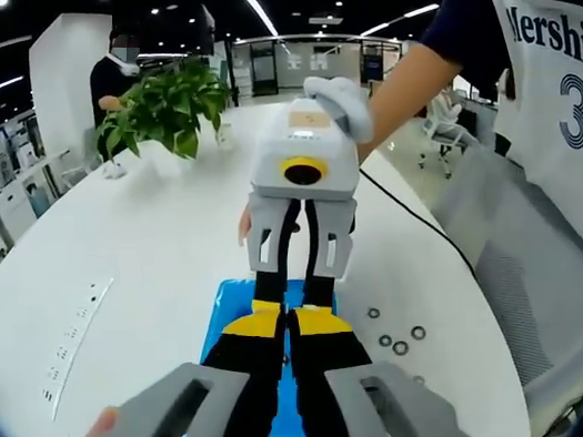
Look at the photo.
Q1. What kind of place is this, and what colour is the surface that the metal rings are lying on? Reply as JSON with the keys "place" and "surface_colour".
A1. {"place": "office", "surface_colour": "white"}

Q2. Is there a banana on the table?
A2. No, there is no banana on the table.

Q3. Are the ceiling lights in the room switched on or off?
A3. Switched on

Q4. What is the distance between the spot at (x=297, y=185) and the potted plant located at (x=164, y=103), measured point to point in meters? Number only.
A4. 0.5

